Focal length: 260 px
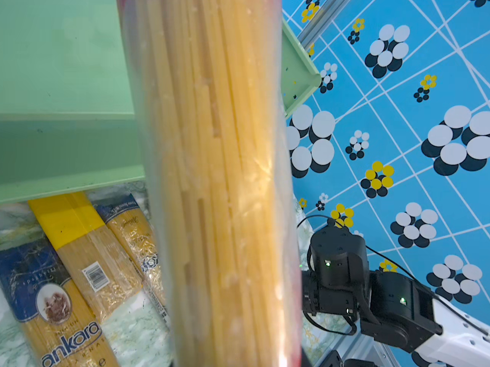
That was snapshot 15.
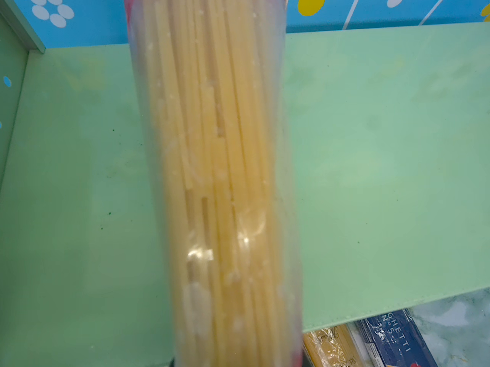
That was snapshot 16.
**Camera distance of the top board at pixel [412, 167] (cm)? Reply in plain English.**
About 16.6 centimetres from the camera.

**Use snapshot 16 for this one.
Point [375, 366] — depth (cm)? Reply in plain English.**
I'd say 34.7 centimetres.

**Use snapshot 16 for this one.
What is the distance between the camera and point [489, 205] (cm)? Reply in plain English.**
The camera is 16.0 centimetres from point [489, 205].

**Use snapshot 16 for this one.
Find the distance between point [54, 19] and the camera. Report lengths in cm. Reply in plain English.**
Approximately 26.8 centimetres.

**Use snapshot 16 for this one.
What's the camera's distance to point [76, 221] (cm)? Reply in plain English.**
It's 13.3 centimetres away.

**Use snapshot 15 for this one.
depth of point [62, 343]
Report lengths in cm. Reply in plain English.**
About 34.2 centimetres from the camera.

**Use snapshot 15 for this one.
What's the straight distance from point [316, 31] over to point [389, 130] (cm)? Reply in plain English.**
That's roughly 34.5 centimetres.

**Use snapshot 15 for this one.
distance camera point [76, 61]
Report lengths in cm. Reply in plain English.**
Roughly 26.0 centimetres.

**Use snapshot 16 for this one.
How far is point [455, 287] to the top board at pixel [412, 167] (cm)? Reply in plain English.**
6.7 centimetres

